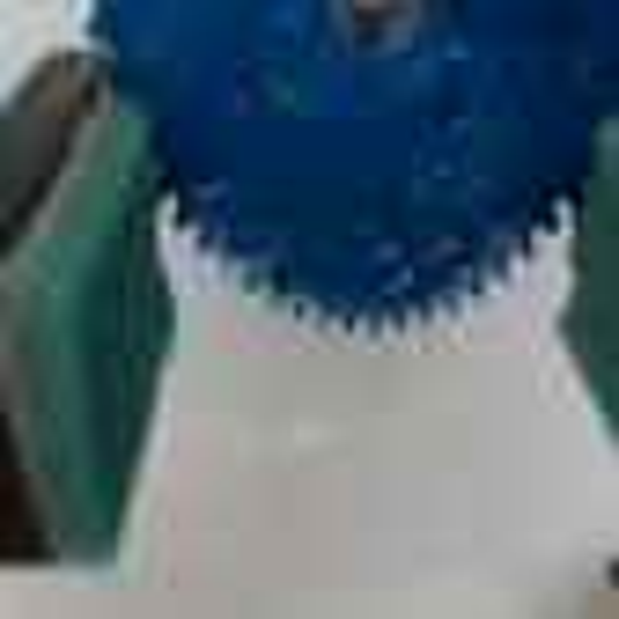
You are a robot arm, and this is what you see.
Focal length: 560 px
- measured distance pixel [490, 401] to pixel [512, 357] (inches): 1.1
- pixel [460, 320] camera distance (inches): 12.0
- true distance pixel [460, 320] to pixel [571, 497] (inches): 5.6
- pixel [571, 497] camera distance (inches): 12.8
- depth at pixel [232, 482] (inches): 13.2
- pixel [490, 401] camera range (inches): 12.3
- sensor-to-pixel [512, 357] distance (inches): 12.1
